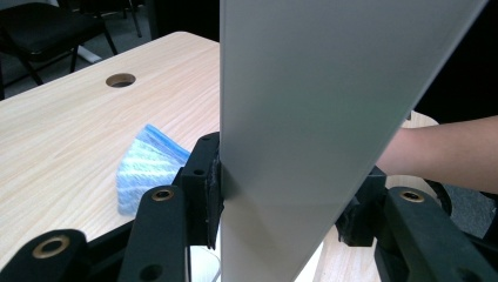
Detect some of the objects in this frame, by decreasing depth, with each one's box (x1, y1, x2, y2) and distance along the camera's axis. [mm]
1. black chair: [0, 2, 117, 85]; 1003 mm
2. blue face mask: [116, 125, 190, 216]; 262 mm

